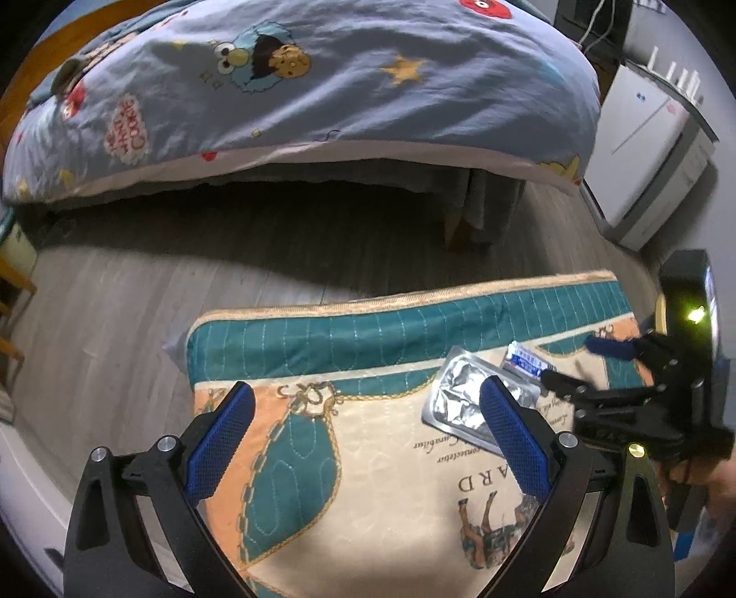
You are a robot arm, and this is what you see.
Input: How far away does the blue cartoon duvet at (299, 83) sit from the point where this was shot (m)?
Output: 0.284m
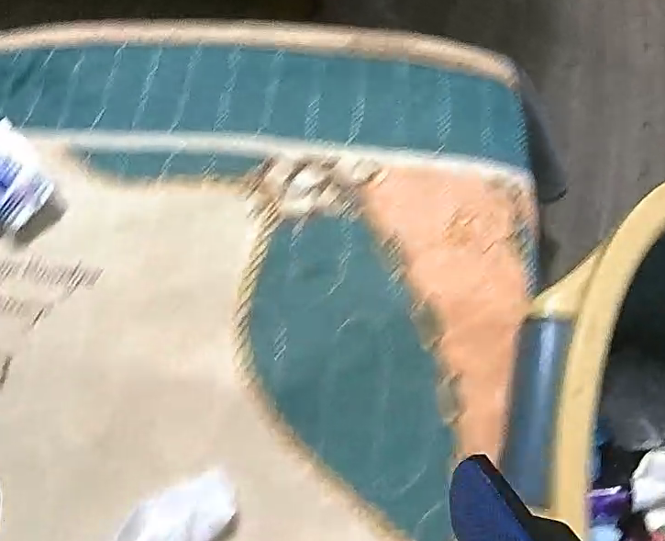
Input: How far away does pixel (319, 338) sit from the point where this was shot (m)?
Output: 0.204m
